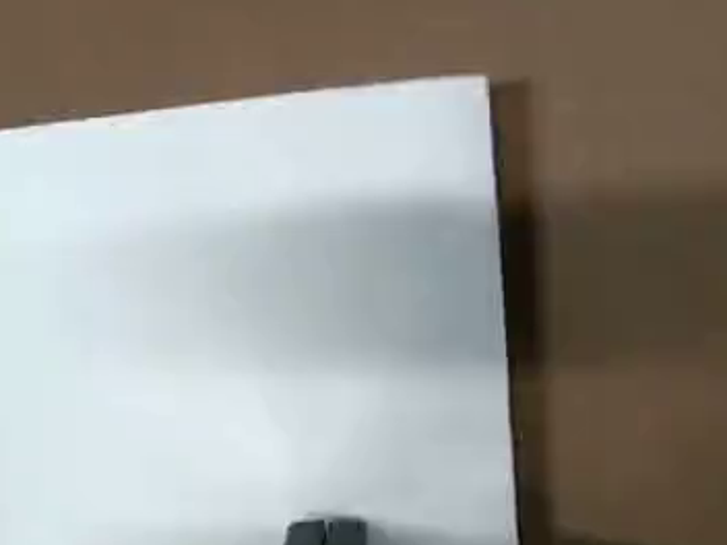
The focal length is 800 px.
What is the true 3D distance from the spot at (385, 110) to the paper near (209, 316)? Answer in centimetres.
5.8 centimetres
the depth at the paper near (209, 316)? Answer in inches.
6.7 inches
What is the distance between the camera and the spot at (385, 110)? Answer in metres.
0.146 metres
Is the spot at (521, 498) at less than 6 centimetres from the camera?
No
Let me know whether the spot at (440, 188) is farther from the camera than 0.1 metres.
Yes
